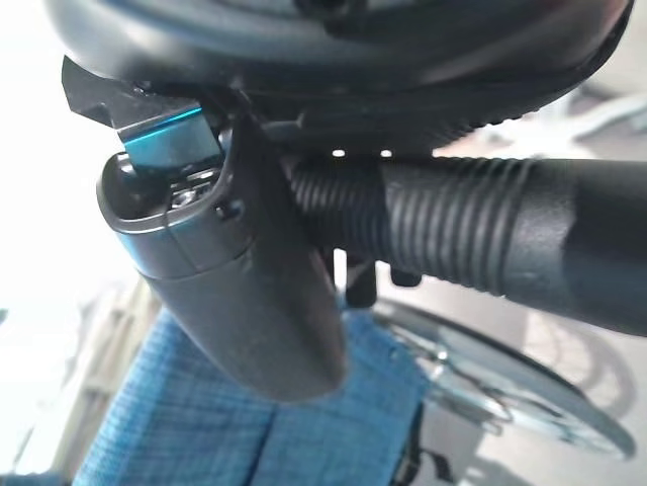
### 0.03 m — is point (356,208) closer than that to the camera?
No.

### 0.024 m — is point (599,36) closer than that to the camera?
No.

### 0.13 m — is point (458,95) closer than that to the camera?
Yes.

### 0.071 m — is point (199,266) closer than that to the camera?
Yes.

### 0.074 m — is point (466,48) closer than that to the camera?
Yes.

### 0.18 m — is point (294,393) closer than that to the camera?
Yes.

